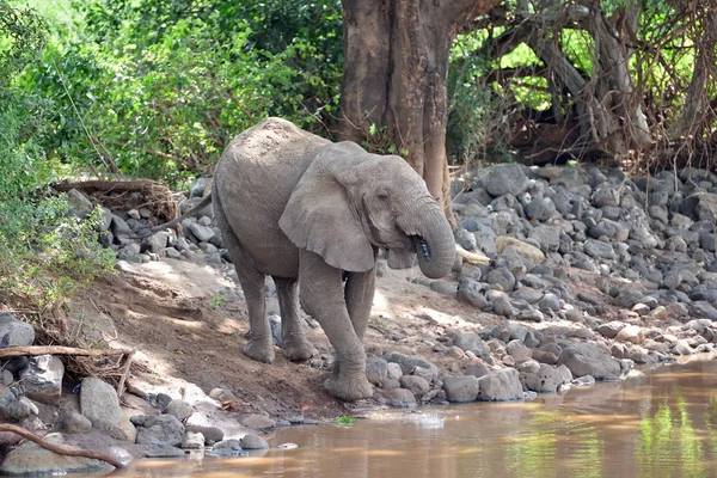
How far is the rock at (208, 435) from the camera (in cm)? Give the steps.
Opposite edges: (186, 430), (224, 433)
Real span ≈ 24.0 cm
Apparent span = √((224 - 186)² + (433 - 430)²) = 38 px
Focal length ≈ 2470 px
Depth = focal length · real span / apparent span = 2470 · 24.0 / 38 = 1560.0 cm
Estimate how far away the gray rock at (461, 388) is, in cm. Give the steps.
Opposite edges: (442, 387), (479, 387)
Real span ≈ 28.0 cm
Apparent span = 479 - 442 = 37 px
Depth = focal length · real span / apparent span = 2470 · 28.0 / 37 = 1869.2 cm
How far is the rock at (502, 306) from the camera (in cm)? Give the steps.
Opposite edges: (503, 294), (503, 316)
Real span ≈ 21.6 cm
Apparent span = 316 - 294 = 22 px
Depth = focal length · real span / apparent span = 2470 · 21.6 / 22 = 2425.1 cm
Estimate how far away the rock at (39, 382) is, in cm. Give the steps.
Opposite edges: (44, 354), (44, 403)
Real span ≈ 29.9 cm
Apparent span = 403 - 354 = 49 px
Depth = focal length · real span / apparent span = 2470 · 29.9 / 49 = 1507.2 cm
